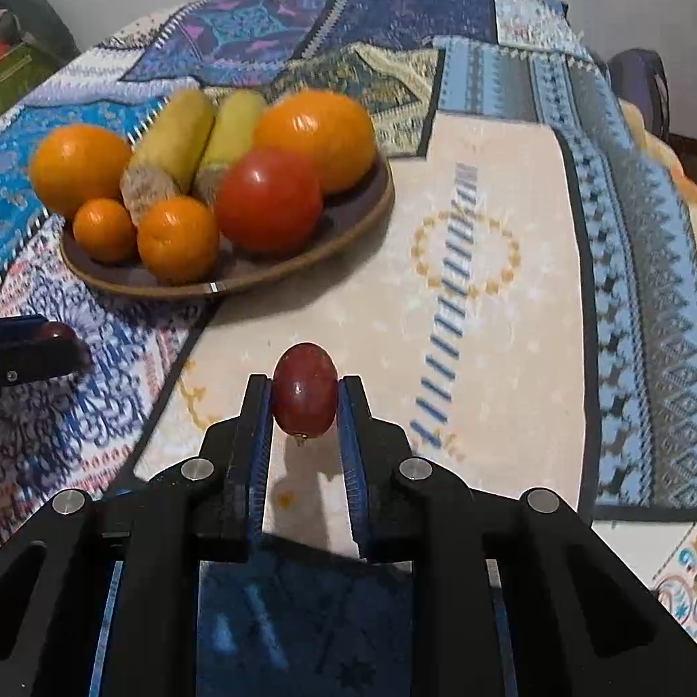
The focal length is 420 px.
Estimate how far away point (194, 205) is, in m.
0.172
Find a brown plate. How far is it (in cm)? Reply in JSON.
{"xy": [351, 213], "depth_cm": 20.4}
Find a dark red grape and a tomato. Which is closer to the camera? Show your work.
Dark red grape: pixel (306, 379), depth ≈ 11.2 cm
Tomato: pixel (268, 207), depth ≈ 17.0 cm
Depths: 11.2 < 17.0
Answer: dark red grape
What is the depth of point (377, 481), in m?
0.073
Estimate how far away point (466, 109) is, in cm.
28.7
